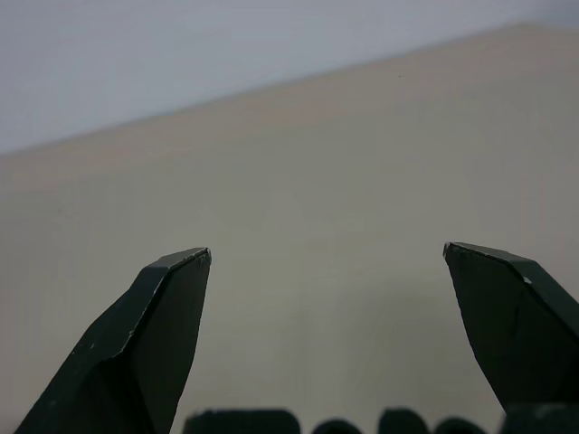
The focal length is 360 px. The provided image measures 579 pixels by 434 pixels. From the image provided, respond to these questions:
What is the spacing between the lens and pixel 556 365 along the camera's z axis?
0.203ft

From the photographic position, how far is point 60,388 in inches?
2.13

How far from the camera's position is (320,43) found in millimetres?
513

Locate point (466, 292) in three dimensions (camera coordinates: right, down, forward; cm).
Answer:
(4.7, 2.0, 9.1)

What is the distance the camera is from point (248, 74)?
0.535 meters

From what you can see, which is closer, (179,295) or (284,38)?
(179,295)

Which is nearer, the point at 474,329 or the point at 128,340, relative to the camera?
the point at 128,340

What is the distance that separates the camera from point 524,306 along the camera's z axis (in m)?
0.069

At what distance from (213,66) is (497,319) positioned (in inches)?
20.95

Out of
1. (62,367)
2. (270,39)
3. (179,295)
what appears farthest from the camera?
(270,39)

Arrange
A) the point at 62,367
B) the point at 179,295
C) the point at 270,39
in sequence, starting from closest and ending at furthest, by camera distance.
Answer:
the point at 62,367 → the point at 179,295 → the point at 270,39

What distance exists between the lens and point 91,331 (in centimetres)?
6.2

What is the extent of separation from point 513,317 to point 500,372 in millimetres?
14

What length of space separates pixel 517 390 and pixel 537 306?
1.9 centimetres

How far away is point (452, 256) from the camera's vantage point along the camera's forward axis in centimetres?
9.9

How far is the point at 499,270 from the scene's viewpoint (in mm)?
77

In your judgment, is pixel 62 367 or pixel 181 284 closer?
pixel 62 367

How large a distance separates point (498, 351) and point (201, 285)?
0.238 feet

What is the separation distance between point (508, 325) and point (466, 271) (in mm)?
20

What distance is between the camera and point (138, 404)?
6.2 centimetres

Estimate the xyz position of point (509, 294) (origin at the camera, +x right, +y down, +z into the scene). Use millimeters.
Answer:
(47, 16, 74)

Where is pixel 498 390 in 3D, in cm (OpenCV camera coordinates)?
(4.6, 3.8, 7.6)

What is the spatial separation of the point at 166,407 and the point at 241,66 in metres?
0.528
